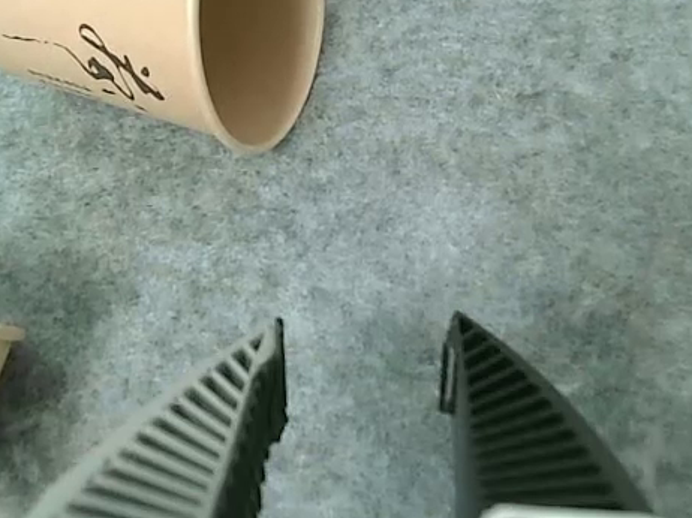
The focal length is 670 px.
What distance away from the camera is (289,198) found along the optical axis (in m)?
0.193

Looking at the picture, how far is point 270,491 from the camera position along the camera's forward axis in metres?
0.170

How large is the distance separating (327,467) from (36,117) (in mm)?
138

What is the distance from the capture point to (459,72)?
0.654ft

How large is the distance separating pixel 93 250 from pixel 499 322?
0.376ft

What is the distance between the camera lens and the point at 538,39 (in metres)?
0.200

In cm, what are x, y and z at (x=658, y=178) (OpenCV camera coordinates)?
(8.5, -2.2, 18.4)

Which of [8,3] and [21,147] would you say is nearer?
[8,3]

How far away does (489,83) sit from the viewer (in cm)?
19.7

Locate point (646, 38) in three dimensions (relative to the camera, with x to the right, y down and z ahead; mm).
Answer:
(89, -65, 197)

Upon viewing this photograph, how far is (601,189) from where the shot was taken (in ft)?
0.605

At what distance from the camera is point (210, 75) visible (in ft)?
0.651

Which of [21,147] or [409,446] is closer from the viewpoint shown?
[409,446]

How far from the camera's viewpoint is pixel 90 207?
0.651 feet

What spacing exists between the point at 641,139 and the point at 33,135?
0.180 metres

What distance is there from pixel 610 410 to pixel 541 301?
3.1cm

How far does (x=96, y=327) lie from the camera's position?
18.8cm

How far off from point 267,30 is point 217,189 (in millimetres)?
51

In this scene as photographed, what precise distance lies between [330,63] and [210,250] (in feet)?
0.223

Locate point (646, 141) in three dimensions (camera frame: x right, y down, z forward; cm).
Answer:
(8.4, -3.3, 18.7)
